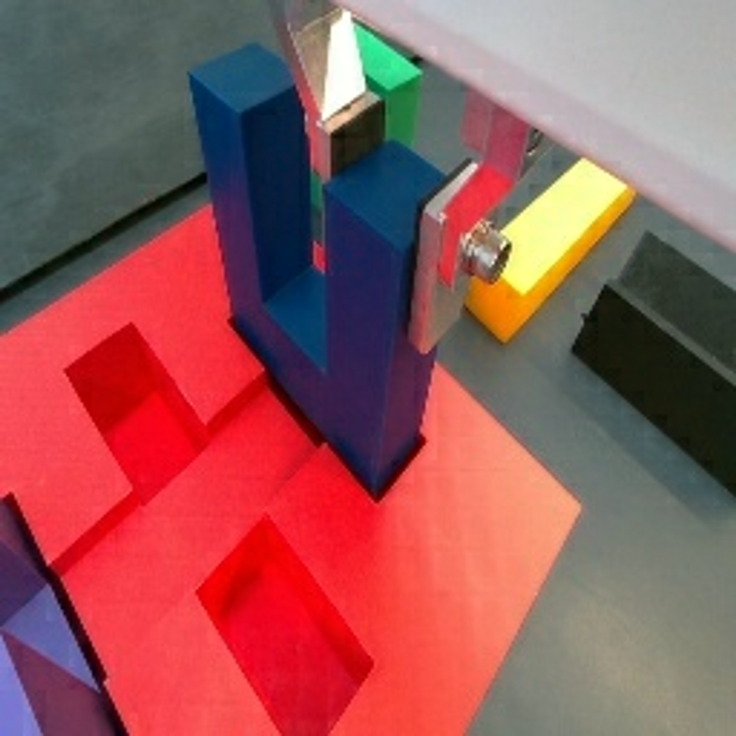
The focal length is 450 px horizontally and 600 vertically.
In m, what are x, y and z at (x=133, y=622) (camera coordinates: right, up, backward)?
(-0.084, -0.070, -0.167)

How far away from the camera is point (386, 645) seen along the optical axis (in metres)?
0.162

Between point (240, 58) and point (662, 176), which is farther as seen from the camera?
point (240, 58)

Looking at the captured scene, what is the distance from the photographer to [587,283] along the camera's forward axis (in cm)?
34.4

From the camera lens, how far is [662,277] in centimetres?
31.4

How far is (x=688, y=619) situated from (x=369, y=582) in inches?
6.97

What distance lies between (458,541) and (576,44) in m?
0.148

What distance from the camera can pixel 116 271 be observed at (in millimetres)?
234

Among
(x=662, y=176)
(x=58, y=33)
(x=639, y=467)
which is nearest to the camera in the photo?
(x=662, y=176)

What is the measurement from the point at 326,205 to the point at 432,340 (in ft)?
0.144

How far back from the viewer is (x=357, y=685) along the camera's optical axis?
0.192m

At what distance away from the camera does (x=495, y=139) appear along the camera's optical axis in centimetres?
9.9

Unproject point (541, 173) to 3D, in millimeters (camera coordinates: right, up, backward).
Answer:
(167, 135, -408)

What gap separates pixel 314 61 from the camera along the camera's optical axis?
0.394 feet

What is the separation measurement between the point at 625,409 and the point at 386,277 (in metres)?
0.234

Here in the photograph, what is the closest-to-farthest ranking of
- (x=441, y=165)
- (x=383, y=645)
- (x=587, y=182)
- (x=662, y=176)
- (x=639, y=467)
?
1. (x=662, y=176)
2. (x=383, y=645)
3. (x=639, y=467)
4. (x=587, y=182)
5. (x=441, y=165)

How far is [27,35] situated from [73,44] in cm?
2.5

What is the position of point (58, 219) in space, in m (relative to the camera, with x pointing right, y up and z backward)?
(-0.202, 0.076, -0.300)

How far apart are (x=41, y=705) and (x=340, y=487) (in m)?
0.110

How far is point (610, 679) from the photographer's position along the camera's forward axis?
0.211 m

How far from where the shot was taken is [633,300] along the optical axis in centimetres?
26.5

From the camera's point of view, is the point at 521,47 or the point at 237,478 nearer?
the point at 521,47
